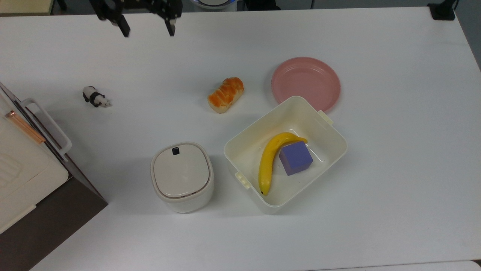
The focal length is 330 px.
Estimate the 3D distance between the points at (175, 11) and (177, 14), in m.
0.007
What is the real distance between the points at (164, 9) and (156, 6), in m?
0.03
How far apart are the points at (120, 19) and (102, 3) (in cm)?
3.9
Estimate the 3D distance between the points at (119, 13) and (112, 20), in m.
0.03
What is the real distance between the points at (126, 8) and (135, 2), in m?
0.03
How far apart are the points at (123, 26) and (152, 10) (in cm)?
8.2
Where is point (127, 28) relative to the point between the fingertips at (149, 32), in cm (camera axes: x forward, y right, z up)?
-0.5, -3.9, 0.6
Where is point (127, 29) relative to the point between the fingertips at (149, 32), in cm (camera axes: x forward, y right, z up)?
-0.5, -4.0, 0.5
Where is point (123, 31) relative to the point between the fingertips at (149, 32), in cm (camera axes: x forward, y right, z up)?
-1.4, -4.3, -0.3
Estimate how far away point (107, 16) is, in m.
0.58
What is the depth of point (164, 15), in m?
0.56
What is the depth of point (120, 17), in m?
0.59
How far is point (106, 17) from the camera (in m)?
0.57
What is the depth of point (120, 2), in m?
0.54
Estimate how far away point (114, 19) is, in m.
0.58
